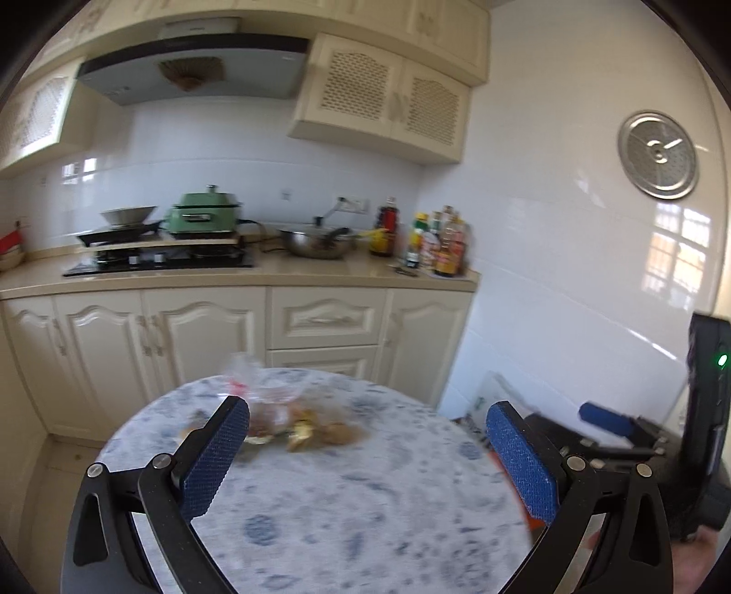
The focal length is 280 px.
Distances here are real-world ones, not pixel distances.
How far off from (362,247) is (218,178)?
0.790 metres

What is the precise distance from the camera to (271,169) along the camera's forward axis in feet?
3.755

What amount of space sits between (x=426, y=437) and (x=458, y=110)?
55.33 inches

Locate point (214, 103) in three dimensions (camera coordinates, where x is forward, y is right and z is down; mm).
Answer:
(883, -702, -998)

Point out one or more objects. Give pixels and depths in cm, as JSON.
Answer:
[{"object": "blue-flecked white cloth", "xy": [366, 503], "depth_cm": 27.9}]

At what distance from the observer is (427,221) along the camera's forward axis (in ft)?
3.884

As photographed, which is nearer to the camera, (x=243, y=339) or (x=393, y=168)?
(x=243, y=339)

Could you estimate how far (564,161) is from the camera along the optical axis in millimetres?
693

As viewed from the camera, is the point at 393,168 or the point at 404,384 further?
the point at 393,168

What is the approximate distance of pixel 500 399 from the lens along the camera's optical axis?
2.976ft

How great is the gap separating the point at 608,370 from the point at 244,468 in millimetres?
945

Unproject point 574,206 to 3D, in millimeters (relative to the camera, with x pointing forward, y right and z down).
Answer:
(700, 683, -372)

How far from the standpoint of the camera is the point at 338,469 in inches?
12.62

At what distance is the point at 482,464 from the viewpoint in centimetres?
34.7

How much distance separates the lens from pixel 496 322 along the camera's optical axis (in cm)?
105.1

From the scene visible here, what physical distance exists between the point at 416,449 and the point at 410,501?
0.093 metres

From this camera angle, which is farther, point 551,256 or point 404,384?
point 404,384

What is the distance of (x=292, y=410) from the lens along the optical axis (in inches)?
14.55
